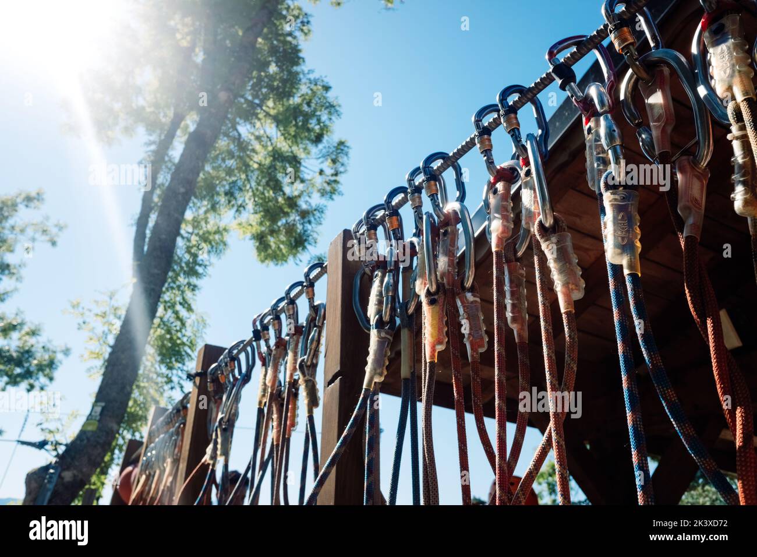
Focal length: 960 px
Can u tell how long the metal carabiner seen at 689,91 is
Use inches. No need to be exact. Say it as you would aloud.
Five inches.
How wide is the metal carabiner seen at 689,91 where the fingers would close on it, in inches? No need to be exact. Say it as you would aloud.
Three inches.
quick check: the dark blue carabiner seen at 515,125 or the metal carabiner seen at 689,91 closer to cam?
The metal carabiner.
Please tell me the depth of the quickdraw seen at 626,236 as seen from the camera. Use inches. No need to be exact. Say it as you would aloud.
Thirty-four inches.
